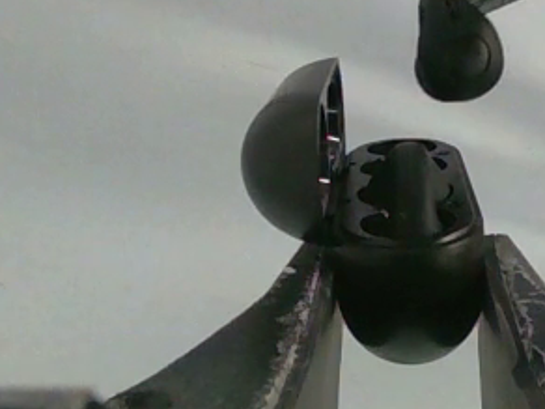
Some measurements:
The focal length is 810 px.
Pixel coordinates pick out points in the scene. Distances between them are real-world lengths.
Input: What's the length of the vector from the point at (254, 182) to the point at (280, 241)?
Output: ~376 mm
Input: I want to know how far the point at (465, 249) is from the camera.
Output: ~121 mm
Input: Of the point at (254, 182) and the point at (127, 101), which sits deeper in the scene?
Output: The point at (127, 101)
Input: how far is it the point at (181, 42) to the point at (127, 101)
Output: ~74 mm
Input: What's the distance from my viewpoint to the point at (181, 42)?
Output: ~611 mm
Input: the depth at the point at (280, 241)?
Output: ~501 mm
